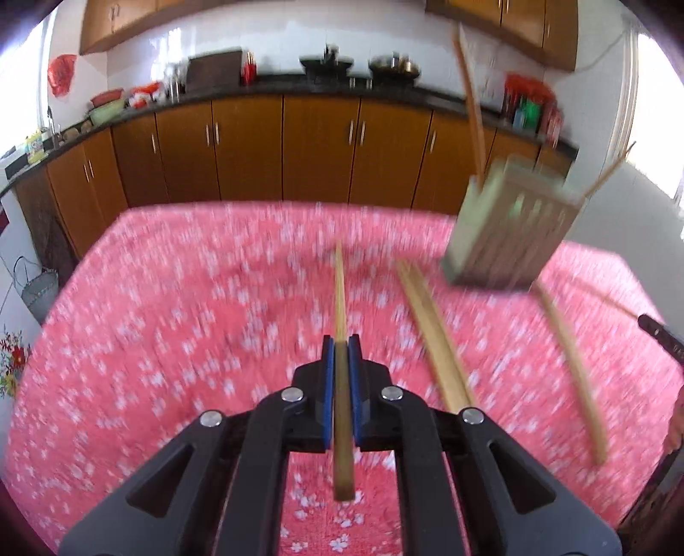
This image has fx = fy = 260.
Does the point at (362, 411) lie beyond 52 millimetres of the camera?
Yes
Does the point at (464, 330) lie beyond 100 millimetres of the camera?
Yes
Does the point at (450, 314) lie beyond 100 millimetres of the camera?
Yes
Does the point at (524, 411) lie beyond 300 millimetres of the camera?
No
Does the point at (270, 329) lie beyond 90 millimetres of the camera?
Yes
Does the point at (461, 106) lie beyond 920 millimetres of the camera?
Yes
